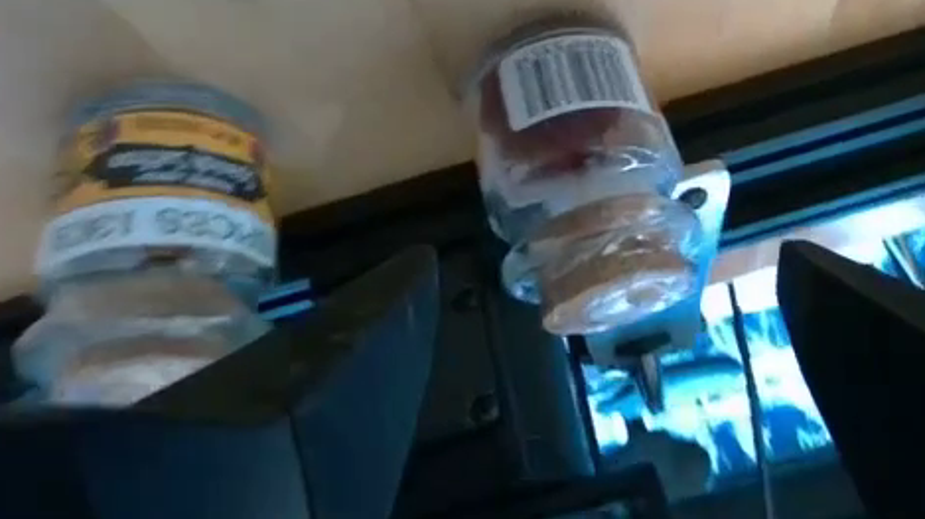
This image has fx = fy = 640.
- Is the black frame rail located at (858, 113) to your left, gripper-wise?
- No
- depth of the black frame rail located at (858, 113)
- 16 centimeters
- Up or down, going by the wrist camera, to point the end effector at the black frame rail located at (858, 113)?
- Up
